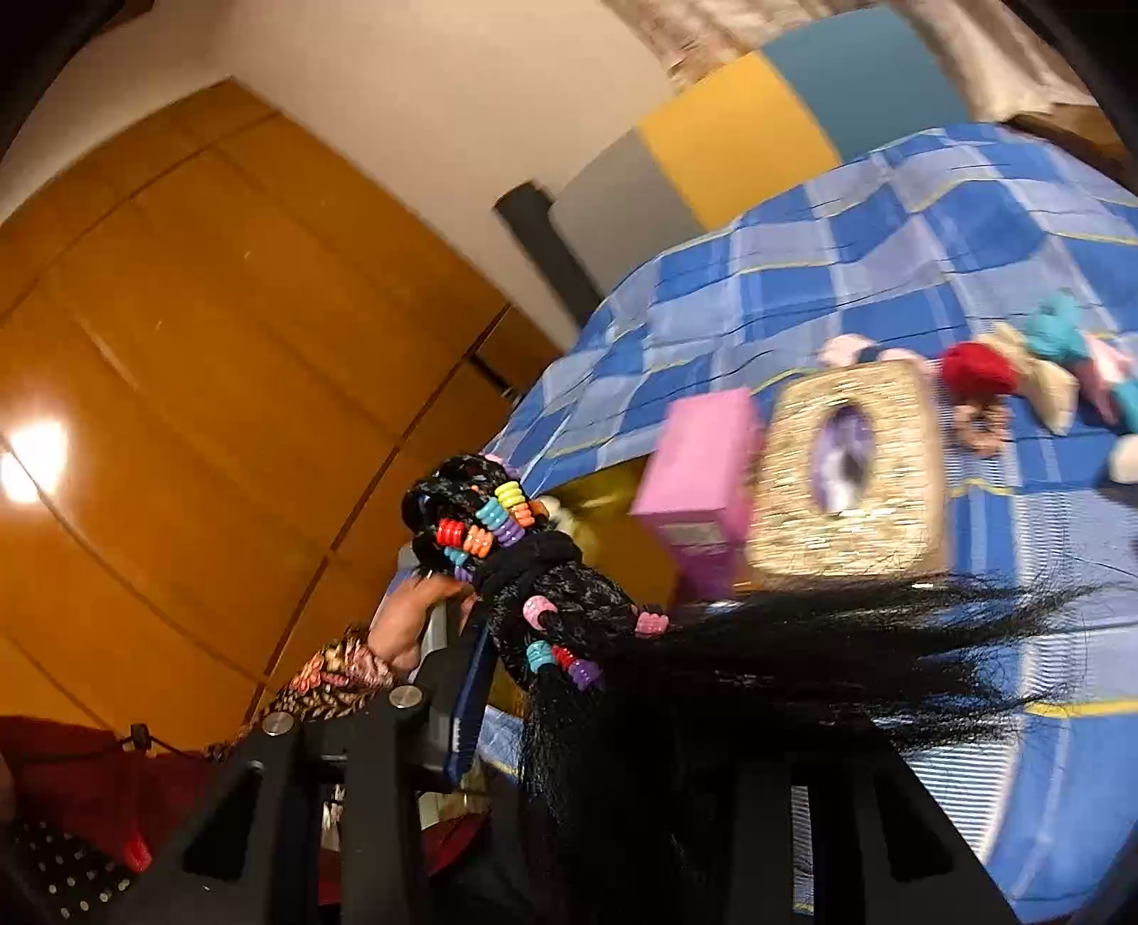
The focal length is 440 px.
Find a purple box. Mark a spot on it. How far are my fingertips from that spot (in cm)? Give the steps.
Where the fingertips would meet: pixel (569, 618), depth: about 12.9 cm
Purple box: pixel (693, 499), depth: about 24.7 cm
Forward = object depth - fingertip depth = 24.7 - 12.9 = 11.8 cm
Right of the fingertips: about 7.3 cm
Down from the fingertips: about -3.5 cm
Total distance = sqrt(forward^2 + right^2 + down^2) = sqrt(11.8^2 + 7.3^2 + (-3.5)^2) = 14.3 cm
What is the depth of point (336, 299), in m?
1.131
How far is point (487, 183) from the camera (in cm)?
120.6
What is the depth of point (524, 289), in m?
1.567
